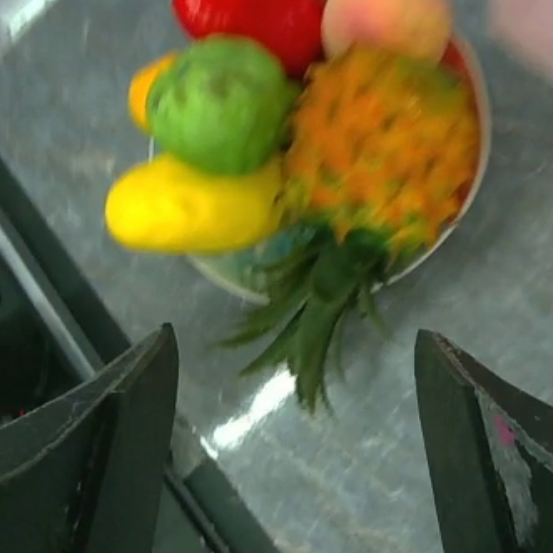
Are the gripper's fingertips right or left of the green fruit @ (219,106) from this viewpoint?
right

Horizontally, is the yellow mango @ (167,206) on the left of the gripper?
yes

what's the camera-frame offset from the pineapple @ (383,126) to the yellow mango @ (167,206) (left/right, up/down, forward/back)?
11.4 cm to the left, 3.4 cm down, 5.6 cm forward

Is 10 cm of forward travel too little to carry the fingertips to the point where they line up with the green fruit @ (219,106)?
yes

